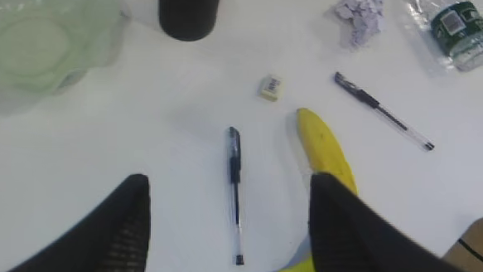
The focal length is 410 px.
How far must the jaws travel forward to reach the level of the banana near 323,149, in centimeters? 30.0 cm.
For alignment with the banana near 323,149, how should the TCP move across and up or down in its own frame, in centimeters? 10.7 cm right / 14.6 cm down.
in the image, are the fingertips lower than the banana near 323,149 Yes.
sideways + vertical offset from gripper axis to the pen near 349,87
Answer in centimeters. 15.9 cm right / 10.9 cm down.
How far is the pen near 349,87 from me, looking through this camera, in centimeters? 53.2 cm.
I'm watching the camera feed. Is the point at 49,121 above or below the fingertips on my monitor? Above.
